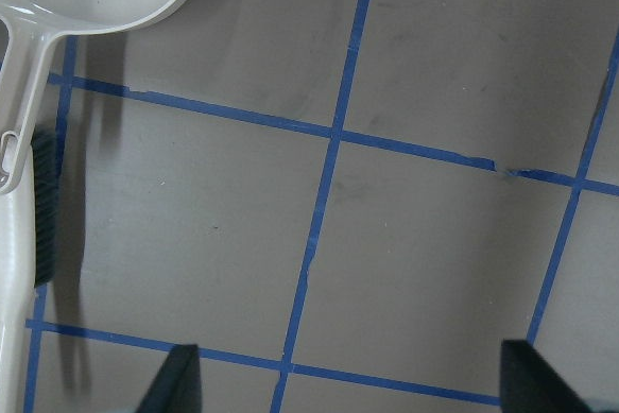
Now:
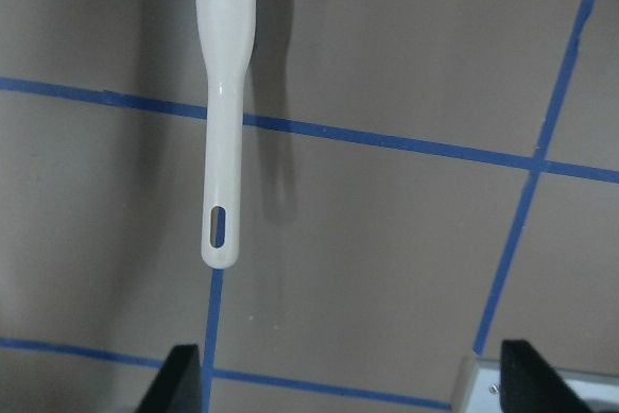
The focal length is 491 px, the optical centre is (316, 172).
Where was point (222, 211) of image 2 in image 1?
out of view
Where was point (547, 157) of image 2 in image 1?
[292, 361]
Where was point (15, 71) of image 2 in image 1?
out of view
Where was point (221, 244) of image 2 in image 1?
out of view
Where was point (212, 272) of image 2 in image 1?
out of view
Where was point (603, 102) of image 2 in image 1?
[332, 321]
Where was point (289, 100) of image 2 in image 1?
[82, 312]
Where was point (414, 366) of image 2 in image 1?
out of view
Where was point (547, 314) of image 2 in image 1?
out of view
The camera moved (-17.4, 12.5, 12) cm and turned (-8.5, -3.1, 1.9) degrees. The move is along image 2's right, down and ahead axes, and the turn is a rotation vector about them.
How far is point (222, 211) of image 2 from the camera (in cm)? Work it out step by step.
In image 1: out of view, so can't triangulate
Depth by eye ~ 31.6 cm
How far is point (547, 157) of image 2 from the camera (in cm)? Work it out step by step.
In image 1: (292, 361)
Lens distortion: small
Corrected for the turn = (292, 361) rotated by (8.5, 3.1, -1.9) degrees = (324, 281)
Parallax in x = 324 - 547 = -223 px
Pixels from centre = 324 - 316 = 8 px
Depth = (focal length * move right - pixels from centre * move ahead) / parallax = (491 * (-17.4) - 8 * 12) / (-223) = (-8543.4 - 96) / (-223) = -8639.4 / (-223) = 38.7 cm
